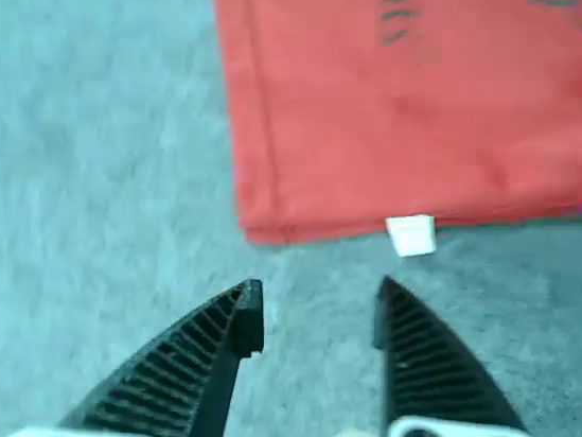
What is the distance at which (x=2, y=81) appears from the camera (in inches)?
9.66

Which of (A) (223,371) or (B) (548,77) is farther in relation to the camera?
(B) (548,77)

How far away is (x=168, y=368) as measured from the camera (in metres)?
0.096

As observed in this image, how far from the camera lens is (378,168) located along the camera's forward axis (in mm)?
216

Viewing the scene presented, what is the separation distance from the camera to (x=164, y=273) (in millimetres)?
232

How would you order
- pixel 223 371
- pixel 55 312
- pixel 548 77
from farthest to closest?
pixel 55 312 > pixel 548 77 > pixel 223 371

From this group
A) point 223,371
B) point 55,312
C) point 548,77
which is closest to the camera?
point 223,371

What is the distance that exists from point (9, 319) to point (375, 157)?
0.660 ft

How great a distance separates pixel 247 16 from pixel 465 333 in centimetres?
17.4

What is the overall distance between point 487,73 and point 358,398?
0.501 feet

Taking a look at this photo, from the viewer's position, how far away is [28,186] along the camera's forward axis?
9.56 inches

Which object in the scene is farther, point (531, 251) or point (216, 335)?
point (531, 251)

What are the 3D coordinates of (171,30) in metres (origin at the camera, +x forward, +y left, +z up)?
(0.232, 0.058, 0.091)

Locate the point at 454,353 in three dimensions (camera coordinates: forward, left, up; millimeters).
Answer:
(99, -33, -27)

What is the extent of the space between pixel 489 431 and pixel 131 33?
0.749ft

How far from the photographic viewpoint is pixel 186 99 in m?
0.230

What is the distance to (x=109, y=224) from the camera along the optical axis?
0.236 m

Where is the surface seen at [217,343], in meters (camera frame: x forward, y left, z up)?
(0.105, 0.016, -0.027)

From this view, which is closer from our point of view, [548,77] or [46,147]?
[548,77]

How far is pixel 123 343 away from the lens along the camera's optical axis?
23.6cm

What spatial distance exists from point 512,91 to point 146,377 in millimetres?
187

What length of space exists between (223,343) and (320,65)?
0.152 metres

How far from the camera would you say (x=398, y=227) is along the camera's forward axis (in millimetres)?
212
